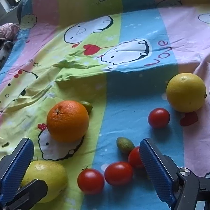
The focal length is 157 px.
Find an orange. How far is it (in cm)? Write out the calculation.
Position in the image: (67, 121)
Endpoints: (46, 119), (89, 124)
Size in pixels = sqrt((89 - 46)**2 + (124 - 119)**2) = 43 px
Real size ~ 6.1 cm
Depth = focal length * real size / size in pixels = 157 * 6.1 / 43 = 22.3 cm
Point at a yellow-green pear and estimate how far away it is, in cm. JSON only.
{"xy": [47, 177], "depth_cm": 16.3}
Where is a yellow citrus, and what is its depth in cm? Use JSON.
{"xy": [186, 92], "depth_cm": 16.3}
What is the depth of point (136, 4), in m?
0.455
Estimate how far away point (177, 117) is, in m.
0.189
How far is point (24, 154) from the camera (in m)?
0.098
